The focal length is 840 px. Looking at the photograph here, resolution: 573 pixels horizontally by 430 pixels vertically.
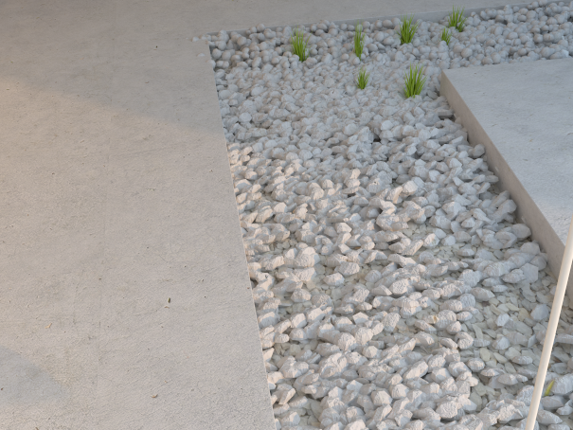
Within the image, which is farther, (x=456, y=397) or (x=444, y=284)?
(x=444, y=284)

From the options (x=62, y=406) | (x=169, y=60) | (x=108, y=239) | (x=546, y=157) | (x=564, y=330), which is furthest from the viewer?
(x=169, y=60)

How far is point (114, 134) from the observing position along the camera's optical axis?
294 cm

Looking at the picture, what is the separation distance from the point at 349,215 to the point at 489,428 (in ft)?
2.78

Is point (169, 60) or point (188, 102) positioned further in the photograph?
point (169, 60)

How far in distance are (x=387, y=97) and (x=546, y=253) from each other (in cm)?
103

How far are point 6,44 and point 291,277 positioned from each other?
2038 millimetres

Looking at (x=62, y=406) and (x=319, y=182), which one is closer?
(x=62, y=406)

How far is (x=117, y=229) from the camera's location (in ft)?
8.08

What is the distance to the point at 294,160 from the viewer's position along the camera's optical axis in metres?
2.78

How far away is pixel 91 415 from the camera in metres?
1.86

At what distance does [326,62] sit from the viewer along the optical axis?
3.40 meters

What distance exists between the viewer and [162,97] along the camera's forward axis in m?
3.17

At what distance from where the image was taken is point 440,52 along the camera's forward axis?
11.2 ft

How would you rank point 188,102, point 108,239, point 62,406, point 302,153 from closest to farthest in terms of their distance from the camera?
point 62,406, point 108,239, point 302,153, point 188,102

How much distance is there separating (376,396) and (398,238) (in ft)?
2.11

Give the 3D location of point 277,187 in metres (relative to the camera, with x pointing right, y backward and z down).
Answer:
(-0.03, -2.67, -0.09)

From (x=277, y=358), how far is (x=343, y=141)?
1.04 meters

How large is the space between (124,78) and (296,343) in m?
1.63

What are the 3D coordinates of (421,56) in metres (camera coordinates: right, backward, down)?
(0.54, -3.43, -0.64)

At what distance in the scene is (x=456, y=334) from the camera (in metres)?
2.13

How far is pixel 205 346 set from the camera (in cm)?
204

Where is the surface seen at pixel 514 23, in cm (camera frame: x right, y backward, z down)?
(99, -374, -83)
